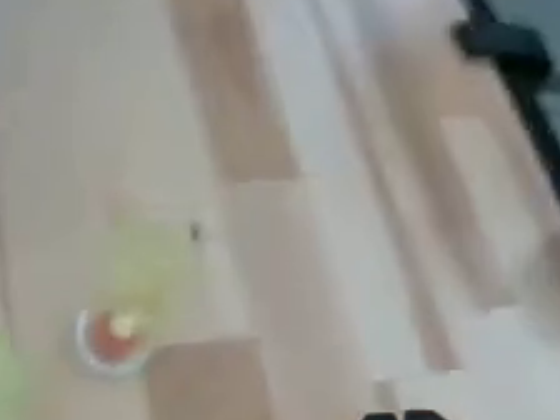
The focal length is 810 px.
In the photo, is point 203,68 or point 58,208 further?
point 203,68

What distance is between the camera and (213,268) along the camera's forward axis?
0.330m

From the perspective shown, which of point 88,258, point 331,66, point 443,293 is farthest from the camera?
point 331,66

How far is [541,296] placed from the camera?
377 mm

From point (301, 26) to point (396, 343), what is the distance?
0.598 ft

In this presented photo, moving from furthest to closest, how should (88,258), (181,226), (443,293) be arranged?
(443,293)
(181,226)
(88,258)

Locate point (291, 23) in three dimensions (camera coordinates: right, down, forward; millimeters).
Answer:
(7, -94, 430)

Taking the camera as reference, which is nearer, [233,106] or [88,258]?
[88,258]

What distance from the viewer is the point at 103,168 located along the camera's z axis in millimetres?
341

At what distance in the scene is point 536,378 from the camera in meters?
0.348

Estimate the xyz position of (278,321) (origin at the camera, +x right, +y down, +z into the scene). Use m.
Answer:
(0.000, 0.045, 0.324)

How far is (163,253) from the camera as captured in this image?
0.326 metres

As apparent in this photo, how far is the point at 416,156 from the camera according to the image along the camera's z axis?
40.5 centimetres

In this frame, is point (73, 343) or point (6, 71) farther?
point (6, 71)

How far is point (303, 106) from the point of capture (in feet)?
1.311

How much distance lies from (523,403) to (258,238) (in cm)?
13.4

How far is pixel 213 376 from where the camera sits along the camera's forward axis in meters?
0.301

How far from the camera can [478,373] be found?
34.0 centimetres

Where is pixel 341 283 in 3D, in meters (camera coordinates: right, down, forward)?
(0.027, 0.032, 0.345)

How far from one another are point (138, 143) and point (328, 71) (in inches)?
4.51

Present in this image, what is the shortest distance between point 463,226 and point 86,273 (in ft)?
0.589

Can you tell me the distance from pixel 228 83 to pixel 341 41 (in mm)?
77

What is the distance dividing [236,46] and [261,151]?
6.4cm
